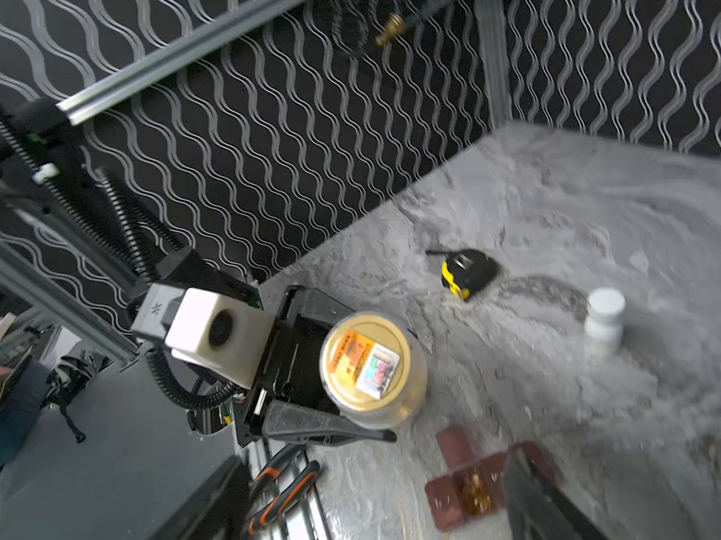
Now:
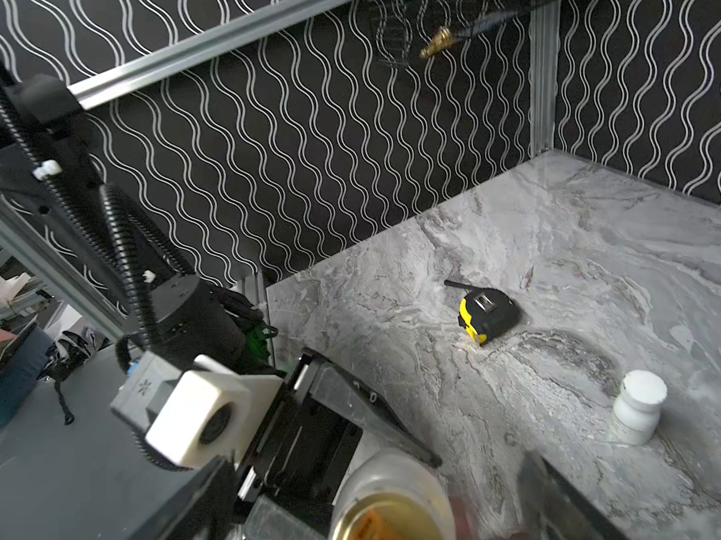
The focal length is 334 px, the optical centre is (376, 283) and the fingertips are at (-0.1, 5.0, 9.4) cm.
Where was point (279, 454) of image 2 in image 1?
[282, 367]
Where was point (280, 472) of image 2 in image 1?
[286, 383]
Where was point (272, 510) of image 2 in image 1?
[284, 407]
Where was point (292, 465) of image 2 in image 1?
[295, 379]
